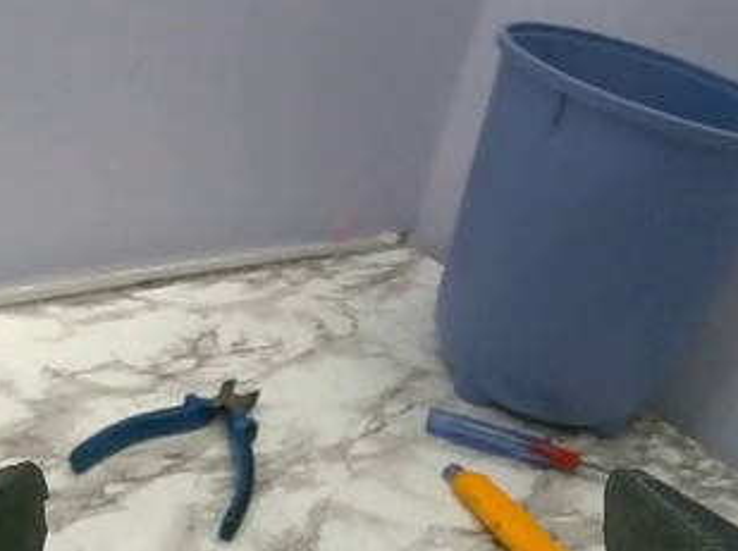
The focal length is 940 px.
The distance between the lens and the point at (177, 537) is 0.55 metres.
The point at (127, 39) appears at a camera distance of 0.73 metres.
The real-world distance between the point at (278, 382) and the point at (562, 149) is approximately 0.27 metres.
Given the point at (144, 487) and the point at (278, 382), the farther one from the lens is the point at (278, 382).
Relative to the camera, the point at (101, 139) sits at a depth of 0.75 metres.
